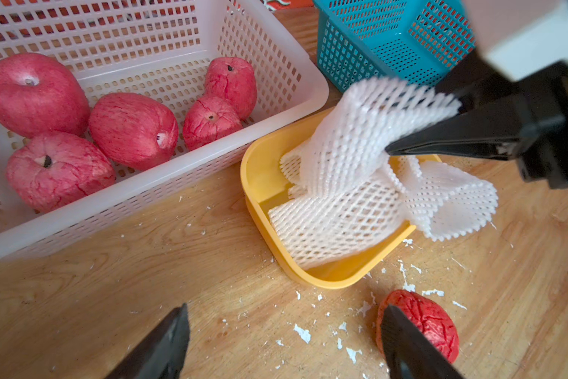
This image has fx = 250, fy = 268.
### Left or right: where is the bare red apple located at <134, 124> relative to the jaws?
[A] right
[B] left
[B]

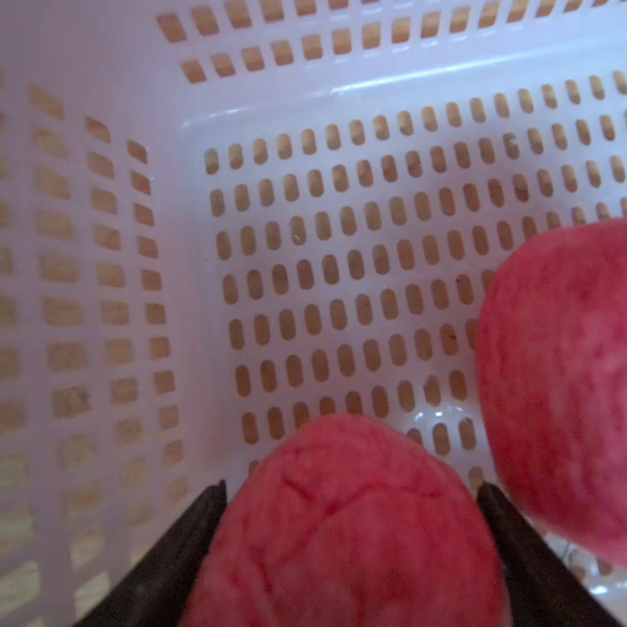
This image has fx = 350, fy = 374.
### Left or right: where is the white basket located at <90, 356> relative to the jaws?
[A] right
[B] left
[B]

